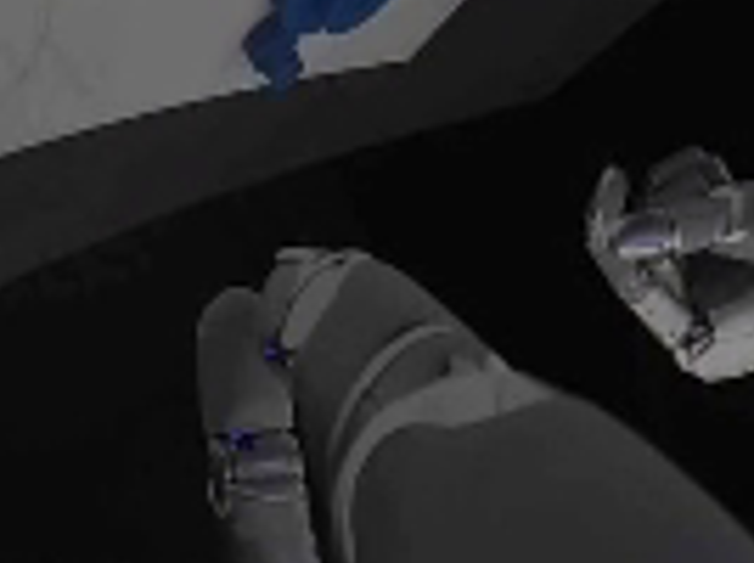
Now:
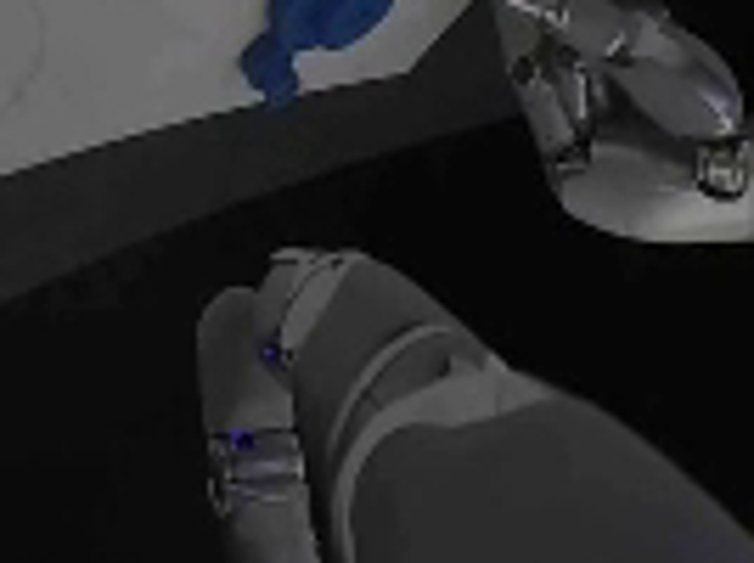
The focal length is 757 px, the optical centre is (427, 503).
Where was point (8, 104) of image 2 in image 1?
[14, 82]
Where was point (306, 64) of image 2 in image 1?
[310, 48]
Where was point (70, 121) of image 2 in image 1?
[75, 100]
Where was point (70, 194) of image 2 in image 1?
[74, 173]
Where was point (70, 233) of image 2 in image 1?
[74, 213]
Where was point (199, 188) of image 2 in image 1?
[202, 171]
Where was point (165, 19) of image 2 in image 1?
[170, 1]
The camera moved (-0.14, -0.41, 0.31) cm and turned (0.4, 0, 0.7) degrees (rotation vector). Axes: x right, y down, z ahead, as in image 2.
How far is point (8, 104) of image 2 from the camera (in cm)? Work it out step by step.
In image 1: (14, 82)
Lens distortion: too large to triangulate
Depth ≈ 20.7 cm
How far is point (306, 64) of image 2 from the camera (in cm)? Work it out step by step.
In image 1: (310, 48)
Lens distortion: too large to triangulate
Depth ≈ 34.0 cm
